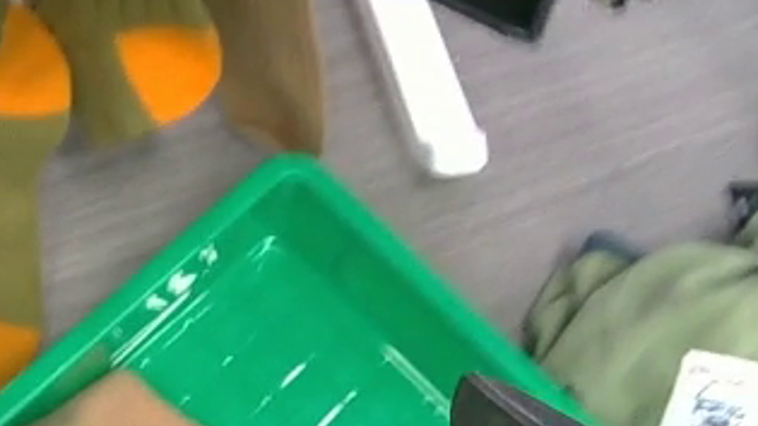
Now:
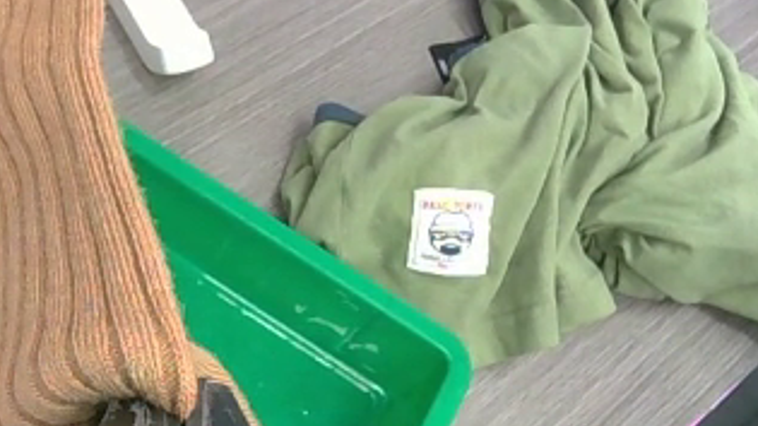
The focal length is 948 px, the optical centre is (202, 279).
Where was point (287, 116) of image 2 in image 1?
[553, 236]
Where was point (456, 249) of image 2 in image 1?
[723, 424]
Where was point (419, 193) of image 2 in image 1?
[692, 354]
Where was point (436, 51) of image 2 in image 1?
[736, 190]
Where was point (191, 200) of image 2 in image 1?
[438, 318]
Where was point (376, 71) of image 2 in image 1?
[663, 201]
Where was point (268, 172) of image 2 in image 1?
[521, 293]
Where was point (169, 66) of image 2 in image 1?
[438, 165]
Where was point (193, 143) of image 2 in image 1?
[447, 247]
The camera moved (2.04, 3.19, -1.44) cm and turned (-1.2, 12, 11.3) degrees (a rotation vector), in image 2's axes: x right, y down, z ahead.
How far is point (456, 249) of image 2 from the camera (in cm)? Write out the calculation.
In image 1: (723, 424)
Lens distortion: small
Without the rotation = (723, 424) rotated by (1.2, -12, -11.3) degrees = (503, 315)
Parallax in y = 315 - 249 = 66 px
Pixels from centre = 315 - 279 = 36 px
Depth = (focal length · move down - pixels from centre · move ahead) / parallax = (948 · 3.19 - 36 · (-1.44)) / 66 = (3024.12 - (-51.84)) / 66 = 3075.96 / 66 = 46.6 cm
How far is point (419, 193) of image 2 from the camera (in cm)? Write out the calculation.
In image 1: (692, 354)
Lens distortion: small
Without the rotation = (692, 354) rotated by (1.2, -12, -11.3) degrees = (466, 258)
Parallax in y = 258 - 193 = 65 px
Pixels from centre = 258 - 279 = -21 px
Depth = (focal length · move down - pixels from centre · move ahead) / parallax = (948 · 3.19 - (-21) · (-1.44)) / 65 = (3024.12 - 30.24) / 65 = 2993.88 / 65 = 46.1 cm
